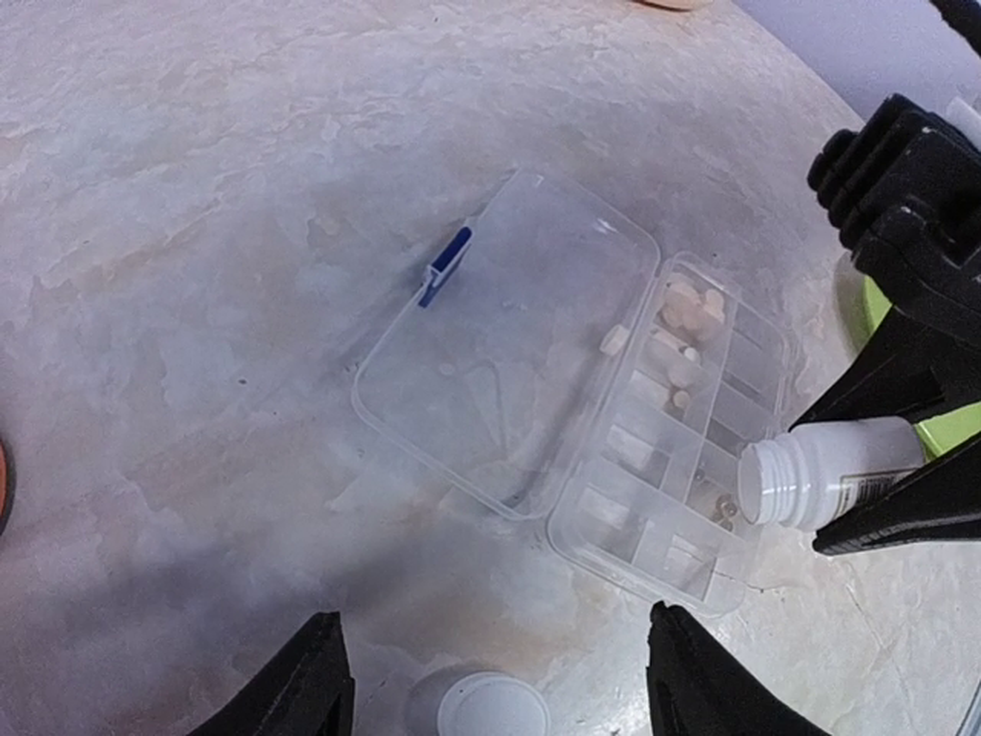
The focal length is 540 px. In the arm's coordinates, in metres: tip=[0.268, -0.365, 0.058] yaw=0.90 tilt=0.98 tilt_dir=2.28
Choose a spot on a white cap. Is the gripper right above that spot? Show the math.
White cap: at (488, 704)
Going straight down, the gripper lands at: (449, 637)
Error right in the picture ≈ 0.011 m
Error up in the picture ≈ -0.020 m
Picture right, in the arm's axes = (cos(yaw), sin(yaw)) = (cos(0.90), sin(0.90)) = (0.622, 0.783)
Picture up, in the arm's axes = (-sin(yaw), cos(yaw)) = (-0.783, 0.622)
Move = error right × picture right + error up × picture up = 0.011 × (0.622, 0.783) + (-0.020) × (-0.783, 0.622) = (0.023, -0.004) m
New position = tip + move = (0.268, -0.365) + (0.023, -0.004) = (0.291, -0.369) m
Distance to move = √(0.023² + (-0.004)²) = 0.023 m
Lined up (within 0.02 m)? 0.023 ≥ 0.02, so no
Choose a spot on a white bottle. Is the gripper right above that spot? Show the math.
White bottle: at (805, 476)
Going straight down, the gripper lands at: (449, 637)
Error right in the picture ≈ 0.089 m
Error up in the picture ≈ 0.035 m
Picture right, in the arm's axes = (cos(yaw), sin(yaw)) = (cos(0.90), sin(0.90)) = (0.622, 0.783)
Picture up, in the arm's axes = (-sin(yaw), cos(yaw)) = (-0.783, 0.622)
Move = error right × picture right + error up × picture up = 0.089 × (0.622, 0.783) + 0.035 × (-0.783, 0.622) = (0.028, 0.091) m
New position = tip + move = (0.268, -0.365) + (0.028, 0.091) = (0.296, -0.274) m
Distance to move = √(0.028² + 0.091²) = 0.095 m
Lined up (within 0.02 m)? 0.095 ≥ 0.02, so no
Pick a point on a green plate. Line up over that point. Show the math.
Green plate: at (941, 433)
Going straight down, the gripper lands at: (449, 637)
Error right in the picture ≈ 0.268 m
Error up in the picture ≈ 0.072 m
Picture right, in the arm's axes = (cos(yaw), sin(yaw)) = (cos(0.90), sin(0.90)) = (0.622, 0.783)
Picture up, in the arm's axes = (-sin(yaw), cos(yaw)) = (-0.783, 0.622)
Move = error right × picture right + error up × picture up = 0.268 × (0.622, 0.783) + 0.072 × (-0.783, 0.622) = (0.110, 0.255) m
New position = tip + move = (0.268, -0.365) + (0.110, 0.255) = (0.378, -0.110) m
Distance to move = √(0.110² + 0.255²) = 0.278 m
Lined up to begin with (within 0.02 m)? 0.278 ≥ 0.02, so no
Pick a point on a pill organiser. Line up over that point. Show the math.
Pill organiser: at (587, 387)
Going straight down, the gripper lands at: (449, 637)
Error right in the picture ≈ 0.047 m
Error up in the picture ≈ 0.082 m
Picture right, in the arm's axes = (cos(yaw), sin(yaw)) = (cos(0.90), sin(0.90)) = (0.622, 0.783)
Picture up, in the arm's axes = (-sin(yaw), cos(yaw)) = (-0.783, 0.622)
Move = error right × picture right + error up × picture up = 0.047 × (0.622, 0.783) + 0.082 × (-0.783, 0.622) = (-0.035, 0.088) m
New position = tip + move = (0.268, -0.365) + (-0.035, 0.088) = (0.233, -0.277) m
Distance to move = √((-0.035)² + 0.088²) = 0.095 m
Lined up to begin with (within 0.02 m)? 0.095 ≥ 0.02, so no
